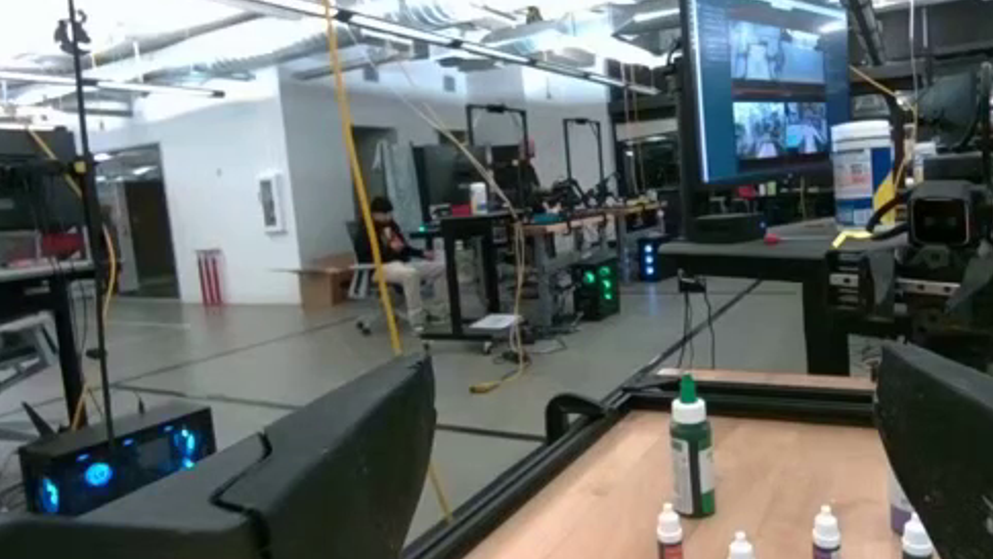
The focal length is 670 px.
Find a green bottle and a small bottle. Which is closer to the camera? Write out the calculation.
Green bottle: at (691, 426), depth ~ 54.9 cm
Small bottle: at (826, 539), depth ~ 46.4 cm
Compare the depths: 46.4 < 54.9
Answer: small bottle
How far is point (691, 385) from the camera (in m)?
0.58
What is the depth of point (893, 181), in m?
1.21
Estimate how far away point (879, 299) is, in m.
0.53
